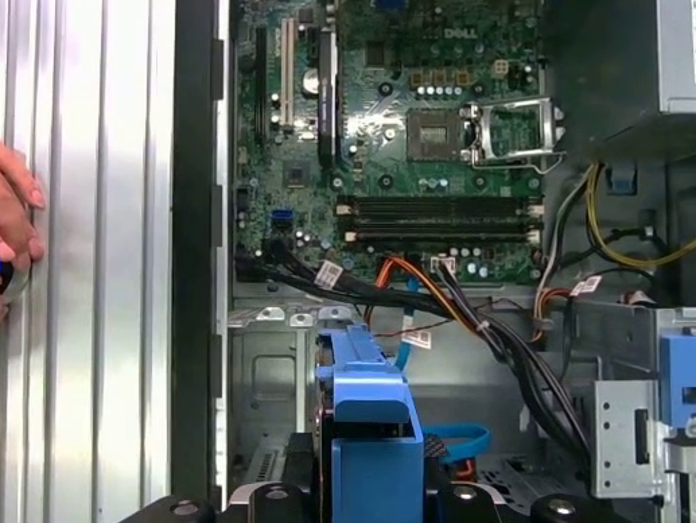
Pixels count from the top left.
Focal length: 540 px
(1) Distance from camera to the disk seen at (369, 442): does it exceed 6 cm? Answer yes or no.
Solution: yes
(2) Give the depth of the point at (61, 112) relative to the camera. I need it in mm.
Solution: 440 mm
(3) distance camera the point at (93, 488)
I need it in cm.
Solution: 43.3 cm
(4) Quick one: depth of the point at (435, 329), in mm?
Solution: 447 mm
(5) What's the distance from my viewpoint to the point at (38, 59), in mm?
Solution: 440 mm
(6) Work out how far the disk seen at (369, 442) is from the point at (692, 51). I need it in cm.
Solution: 29.5 cm
